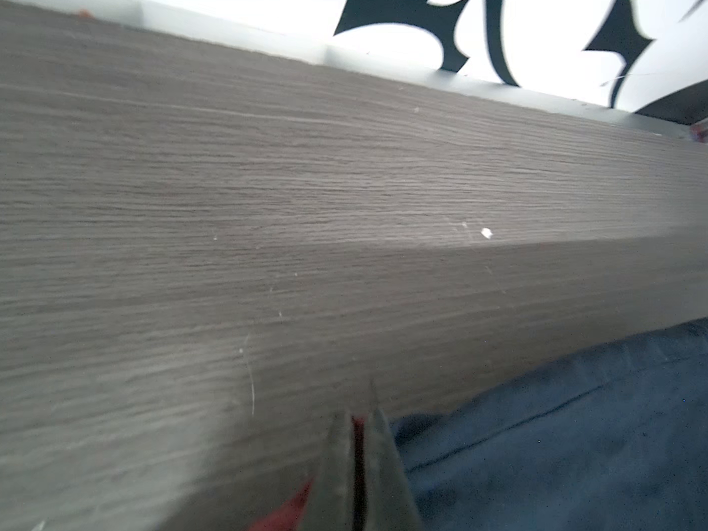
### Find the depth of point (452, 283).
~23 centimetres.

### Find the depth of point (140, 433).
~14 centimetres.

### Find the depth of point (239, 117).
~19 centimetres.

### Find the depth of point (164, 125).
~17 centimetres.

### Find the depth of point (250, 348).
~17 centimetres.

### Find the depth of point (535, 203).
~28 centimetres.

